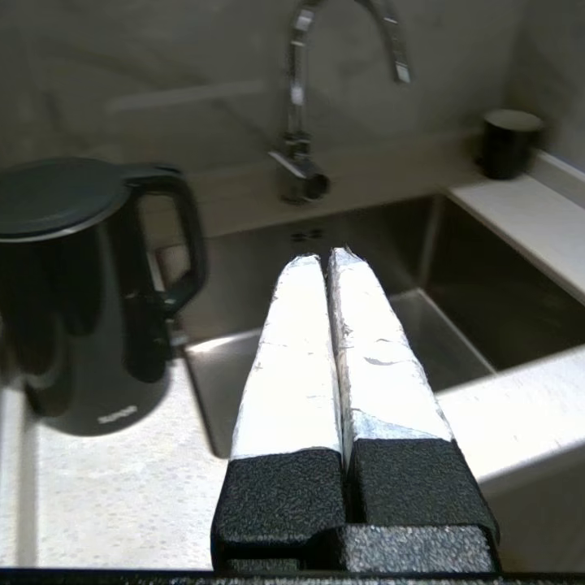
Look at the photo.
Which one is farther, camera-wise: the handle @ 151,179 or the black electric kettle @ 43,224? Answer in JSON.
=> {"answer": "handle"}
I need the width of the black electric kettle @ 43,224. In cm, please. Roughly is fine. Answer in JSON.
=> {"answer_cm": 19}
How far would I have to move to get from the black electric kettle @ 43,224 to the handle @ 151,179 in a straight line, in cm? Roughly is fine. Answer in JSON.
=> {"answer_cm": 10}
